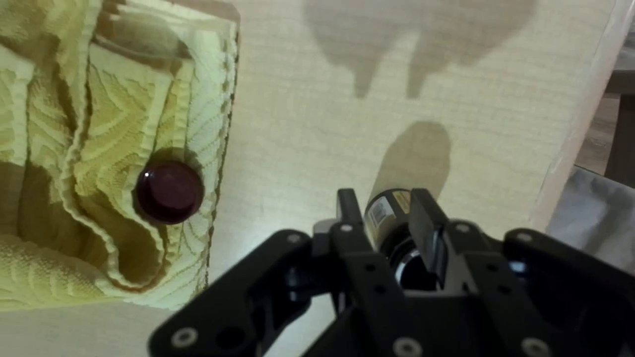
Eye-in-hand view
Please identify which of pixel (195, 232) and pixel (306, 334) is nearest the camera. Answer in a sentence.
Between pixel (195, 232) and pixel (306, 334), the one closer to the camera is pixel (195, 232).
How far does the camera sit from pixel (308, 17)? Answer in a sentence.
Relative to the camera, pixel (308, 17) sits at a depth of 23.2 centimetres.
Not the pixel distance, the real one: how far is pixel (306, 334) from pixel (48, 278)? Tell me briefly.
Straight-line distance, pixel (306, 334) to pixel (48, 278): 18.2 centimetres.
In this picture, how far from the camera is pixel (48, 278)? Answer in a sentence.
Pixel (48, 278) is at a depth of 20.0 centimetres.
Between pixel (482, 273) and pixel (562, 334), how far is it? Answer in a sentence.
A straight line from pixel (562, 334) to pixel (482, 273) would be 2.4 centimetres long.
